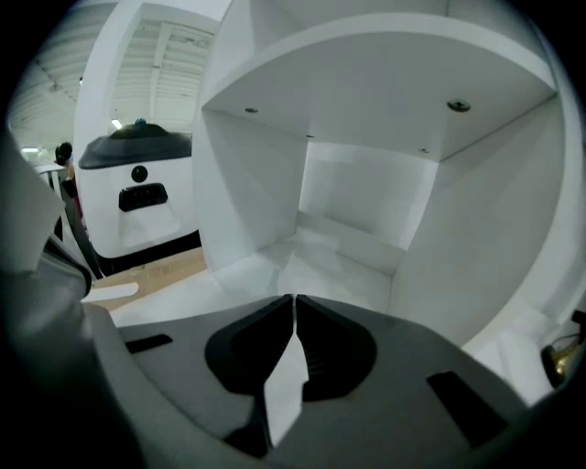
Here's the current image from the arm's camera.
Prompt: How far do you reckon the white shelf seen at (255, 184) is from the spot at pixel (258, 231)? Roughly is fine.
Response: 0.09 meters.

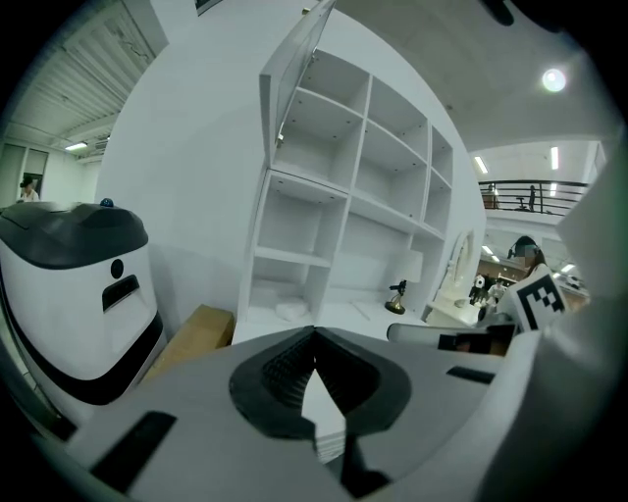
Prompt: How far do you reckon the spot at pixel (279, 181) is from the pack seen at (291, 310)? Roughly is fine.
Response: 0.45 meters.

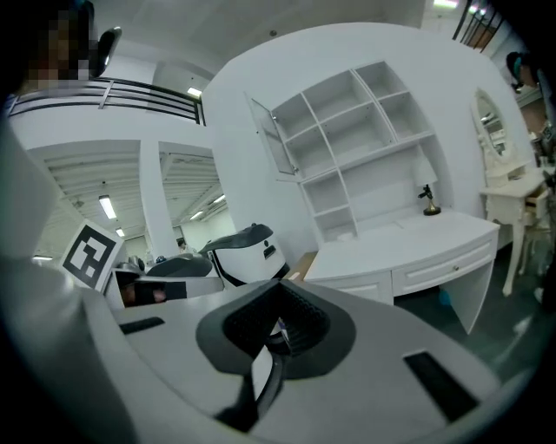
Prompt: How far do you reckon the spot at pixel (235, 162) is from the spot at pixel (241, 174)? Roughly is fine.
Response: 0.18 meters.

